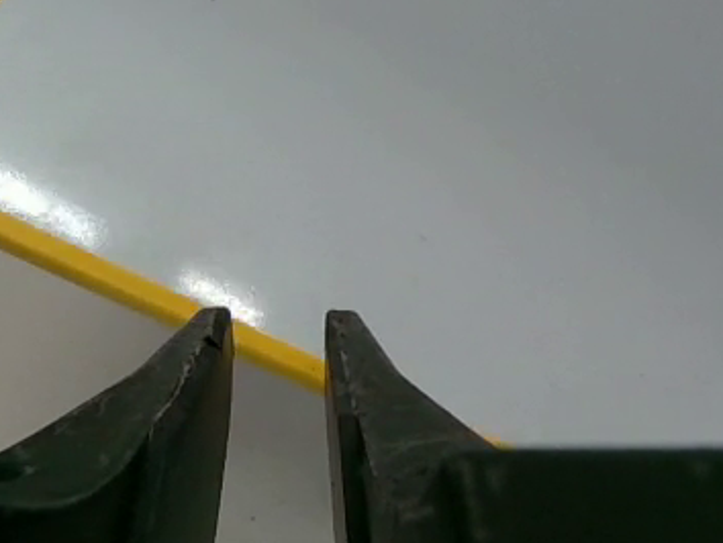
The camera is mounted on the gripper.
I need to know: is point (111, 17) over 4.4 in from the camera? yes
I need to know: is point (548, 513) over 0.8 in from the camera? yes
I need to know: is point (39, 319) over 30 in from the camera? no
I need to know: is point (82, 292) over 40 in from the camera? no
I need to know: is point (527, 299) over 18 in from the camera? no
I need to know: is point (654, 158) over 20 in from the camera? no
